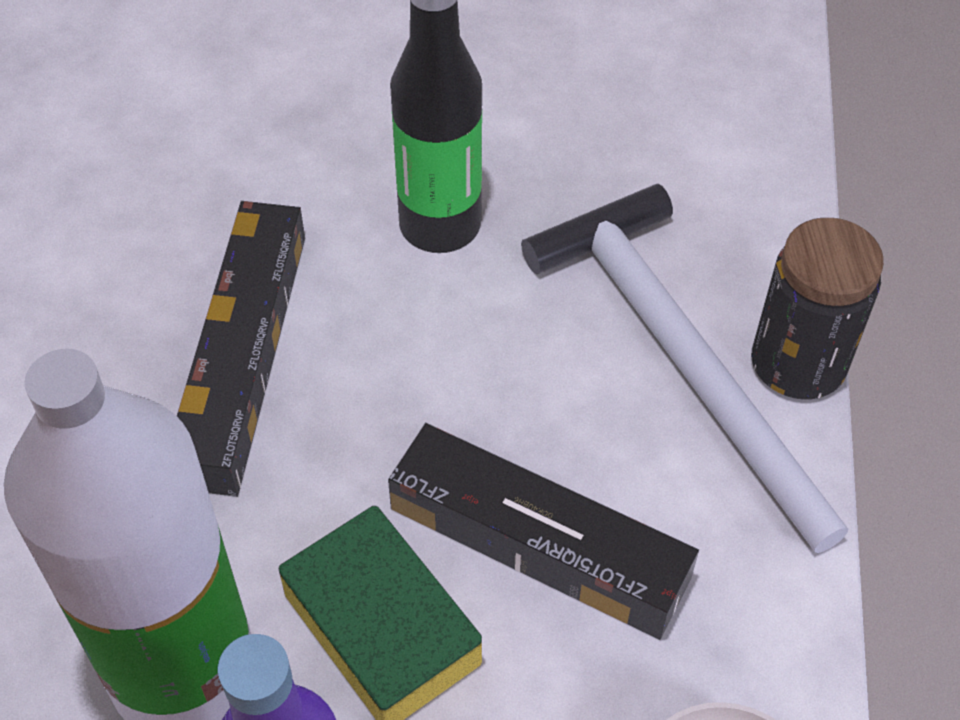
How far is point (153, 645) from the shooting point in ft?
2.405

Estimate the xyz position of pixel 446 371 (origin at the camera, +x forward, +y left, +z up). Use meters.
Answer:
(0.986, 0.023, -0.008)

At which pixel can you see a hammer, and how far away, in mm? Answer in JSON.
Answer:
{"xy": [687, 348], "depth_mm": 968}

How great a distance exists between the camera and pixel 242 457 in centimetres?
93.0

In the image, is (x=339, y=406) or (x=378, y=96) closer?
(x=339, y=406)

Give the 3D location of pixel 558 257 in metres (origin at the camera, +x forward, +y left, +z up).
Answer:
(1.020, -0.055, 0.072)

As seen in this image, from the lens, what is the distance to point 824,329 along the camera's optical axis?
902 millimetres

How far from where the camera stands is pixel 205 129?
1110 mm

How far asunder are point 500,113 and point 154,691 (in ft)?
1.758

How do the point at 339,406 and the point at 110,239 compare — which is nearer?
the point at 339,406

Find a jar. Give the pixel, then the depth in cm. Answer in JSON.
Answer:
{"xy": [817, 307], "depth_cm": 89.0}

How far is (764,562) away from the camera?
35.70 inches

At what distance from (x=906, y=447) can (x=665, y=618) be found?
1185 millimetres

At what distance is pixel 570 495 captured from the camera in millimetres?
887

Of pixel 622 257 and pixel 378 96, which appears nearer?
pixel 622 257

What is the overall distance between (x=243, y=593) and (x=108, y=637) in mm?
175

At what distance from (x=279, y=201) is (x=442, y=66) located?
214mm

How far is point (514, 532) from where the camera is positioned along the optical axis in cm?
87.2

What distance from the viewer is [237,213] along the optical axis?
101.6 centimetres
